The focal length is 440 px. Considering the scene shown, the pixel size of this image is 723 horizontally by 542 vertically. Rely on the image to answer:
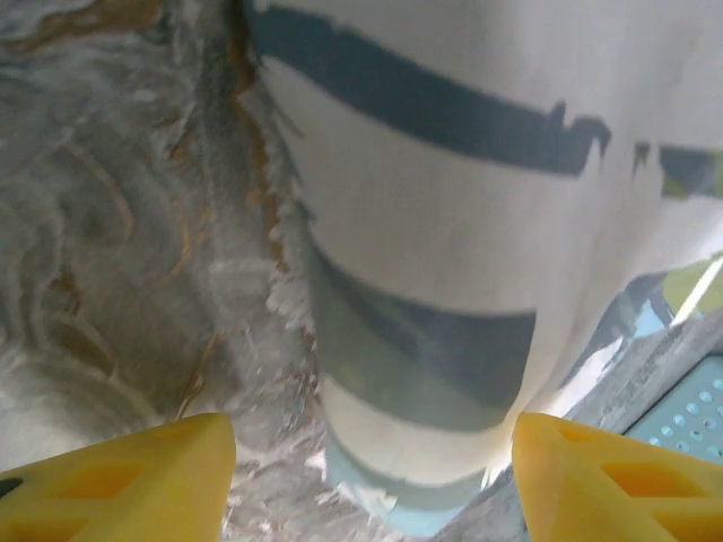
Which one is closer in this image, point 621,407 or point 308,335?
point 308,335

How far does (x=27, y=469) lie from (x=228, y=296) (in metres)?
0.040

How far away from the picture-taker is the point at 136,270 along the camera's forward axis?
2.73 inches

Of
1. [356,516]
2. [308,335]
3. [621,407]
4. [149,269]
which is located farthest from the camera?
[621,407]

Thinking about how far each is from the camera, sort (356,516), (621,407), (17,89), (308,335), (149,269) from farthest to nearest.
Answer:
(621,407) > (356,516) > (308,335) > (149,269) > (17,89)

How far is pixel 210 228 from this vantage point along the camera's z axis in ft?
0.234

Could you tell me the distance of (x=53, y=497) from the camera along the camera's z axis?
0.199 feet

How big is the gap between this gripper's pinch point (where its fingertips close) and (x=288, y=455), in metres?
0.047

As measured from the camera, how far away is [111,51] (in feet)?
0.167

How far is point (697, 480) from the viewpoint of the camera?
0.063 meters

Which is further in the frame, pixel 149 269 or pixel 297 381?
pixel 297 381

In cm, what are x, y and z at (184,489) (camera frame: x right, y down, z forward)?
(-3.0, 3.5, 7.1)

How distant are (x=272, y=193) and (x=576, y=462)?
2.53 inches

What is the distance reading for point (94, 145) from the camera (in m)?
0.056

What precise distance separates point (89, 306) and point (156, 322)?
0.011 metres

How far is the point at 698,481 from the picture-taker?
0.063 meters

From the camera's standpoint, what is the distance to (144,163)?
6.0cm

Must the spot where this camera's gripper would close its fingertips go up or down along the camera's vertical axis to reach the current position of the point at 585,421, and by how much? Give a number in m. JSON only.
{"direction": "down", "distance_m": 0.069}

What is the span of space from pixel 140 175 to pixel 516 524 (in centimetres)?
49.3

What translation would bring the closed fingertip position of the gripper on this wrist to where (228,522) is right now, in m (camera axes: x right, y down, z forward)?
(-0.044, 0.043, 0.044)

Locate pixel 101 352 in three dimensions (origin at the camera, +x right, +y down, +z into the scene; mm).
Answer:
(-46, 14, 76)

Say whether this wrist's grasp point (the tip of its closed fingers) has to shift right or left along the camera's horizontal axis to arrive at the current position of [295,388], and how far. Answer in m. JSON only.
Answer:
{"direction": "left", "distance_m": 0.019}

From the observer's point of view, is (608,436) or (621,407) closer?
(608,436)

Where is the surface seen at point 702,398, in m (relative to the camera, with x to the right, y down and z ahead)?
(0.285, 0.107, 0.372)

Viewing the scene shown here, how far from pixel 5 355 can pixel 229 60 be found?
56mm

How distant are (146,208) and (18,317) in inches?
0.99

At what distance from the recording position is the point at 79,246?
6.3 centimetres
